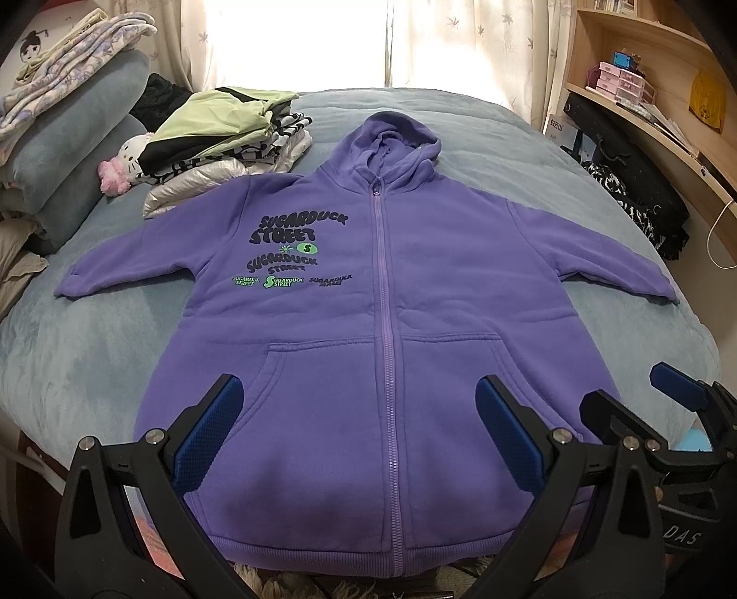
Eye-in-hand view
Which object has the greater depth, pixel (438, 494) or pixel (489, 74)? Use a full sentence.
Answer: Between pixel (438, 494) and pixel (489, 74), the one lying at greater depth is pixel (489, 74).
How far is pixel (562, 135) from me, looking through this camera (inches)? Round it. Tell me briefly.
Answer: Pixel (562, 135) has a depth from the camera of 44 inches.
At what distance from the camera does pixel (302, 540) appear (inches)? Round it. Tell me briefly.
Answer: The camera's distance to pixel (302, 540) comes out to 7 inches.
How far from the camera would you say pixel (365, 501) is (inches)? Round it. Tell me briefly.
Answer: The image puts pixel (365, 501) at a depth of 8 inches.
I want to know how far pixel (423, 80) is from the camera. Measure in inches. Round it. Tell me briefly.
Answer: The z-distance from the camera to pixel (423, 80) is 47 inches.
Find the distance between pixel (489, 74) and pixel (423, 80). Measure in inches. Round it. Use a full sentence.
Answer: The direct distance between pixel (489, 74) and pixel (423, 80) works out to 15 inches.
